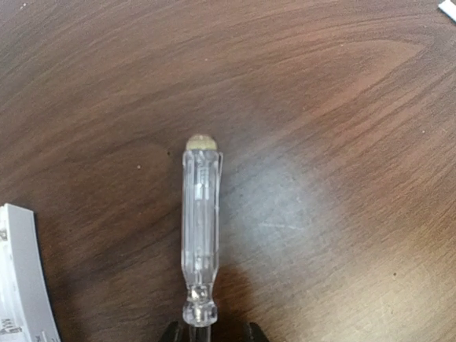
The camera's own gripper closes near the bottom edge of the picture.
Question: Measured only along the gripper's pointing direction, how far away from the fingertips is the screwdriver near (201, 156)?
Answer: 43 millimeters.

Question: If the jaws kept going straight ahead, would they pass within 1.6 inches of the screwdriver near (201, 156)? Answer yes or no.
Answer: No.

